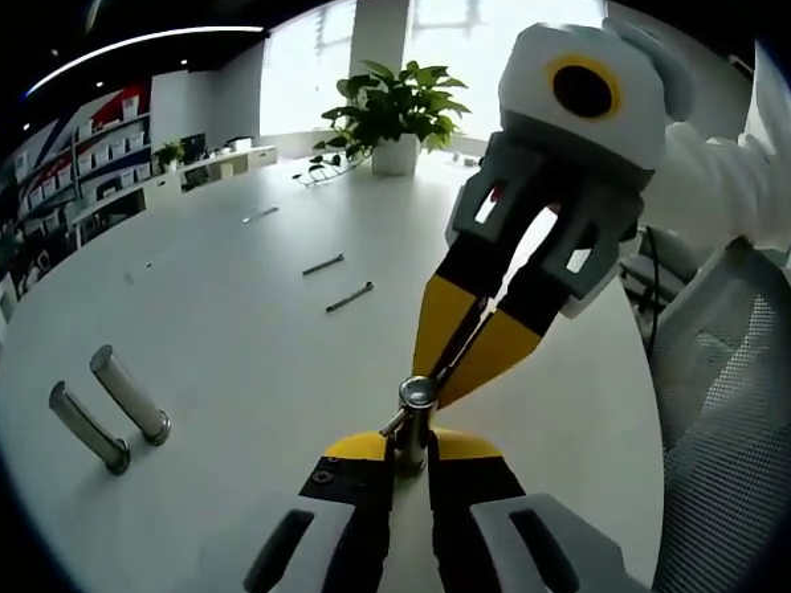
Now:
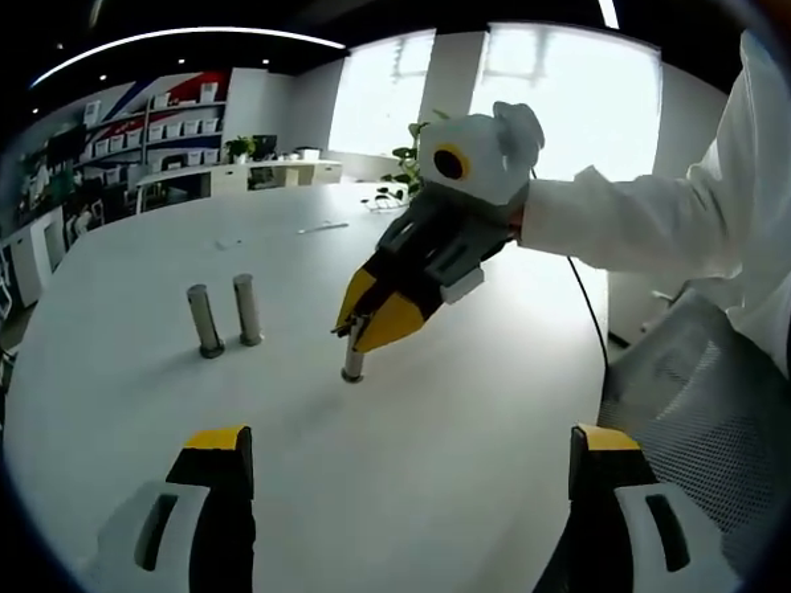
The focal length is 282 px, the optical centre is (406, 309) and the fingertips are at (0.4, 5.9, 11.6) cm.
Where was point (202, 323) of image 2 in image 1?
[83, 431]
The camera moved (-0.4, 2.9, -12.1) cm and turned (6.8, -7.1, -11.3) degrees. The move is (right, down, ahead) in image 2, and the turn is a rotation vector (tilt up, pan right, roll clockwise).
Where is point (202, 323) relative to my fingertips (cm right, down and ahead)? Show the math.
In image 1: (83, 431)
Lens distortion: too large to triangulate
Depth ≈ 19.5 cm
Right of the camera ≈ -17.5 cm
Down from the camera ≈ 1.2 cm
Offset = (right, down, depth) − fingertips = (-17.5, 1.2, 19.5) − (0.4, 5.9, 11.6) = (-17.9, -4.7, 7.9) cm
Between the fingers? no
